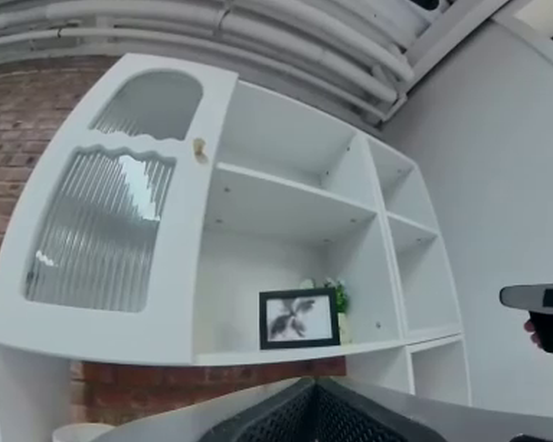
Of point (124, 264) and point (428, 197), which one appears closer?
point (124, 264)

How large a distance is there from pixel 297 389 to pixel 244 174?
14.65 inches

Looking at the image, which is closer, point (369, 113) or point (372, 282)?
point (372, 282)

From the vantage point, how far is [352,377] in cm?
45.6

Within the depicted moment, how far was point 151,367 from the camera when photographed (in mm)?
421

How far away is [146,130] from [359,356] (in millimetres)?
675

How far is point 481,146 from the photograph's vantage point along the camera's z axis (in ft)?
2.476

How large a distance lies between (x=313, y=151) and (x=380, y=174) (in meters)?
0.285

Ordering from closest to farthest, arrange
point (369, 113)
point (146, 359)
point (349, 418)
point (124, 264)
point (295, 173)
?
point (349, 418) → point (146, 359) → point (124, 264) → point (295, 173) → point (369, 113)

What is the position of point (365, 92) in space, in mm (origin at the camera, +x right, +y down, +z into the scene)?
(484, -769, 1166)

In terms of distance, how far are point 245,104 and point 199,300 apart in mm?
532

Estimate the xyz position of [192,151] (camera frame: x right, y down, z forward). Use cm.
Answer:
(-14.2, -11.9, 36.8)

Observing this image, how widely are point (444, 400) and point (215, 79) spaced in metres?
1.064

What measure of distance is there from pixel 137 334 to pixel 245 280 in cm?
34.8

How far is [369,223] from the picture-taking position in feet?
1.725

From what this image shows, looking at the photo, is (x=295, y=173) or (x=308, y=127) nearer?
(x=308, y=127)

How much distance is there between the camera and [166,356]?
211mm

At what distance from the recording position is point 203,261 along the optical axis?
537 millimetres

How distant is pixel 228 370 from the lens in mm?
472

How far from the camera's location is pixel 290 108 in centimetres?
61.8

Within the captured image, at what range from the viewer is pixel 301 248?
657mm

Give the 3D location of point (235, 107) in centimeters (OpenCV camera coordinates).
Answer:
(-11.9, -32.3, 61.1)

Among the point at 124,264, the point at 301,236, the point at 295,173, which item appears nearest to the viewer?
the point at 124,264
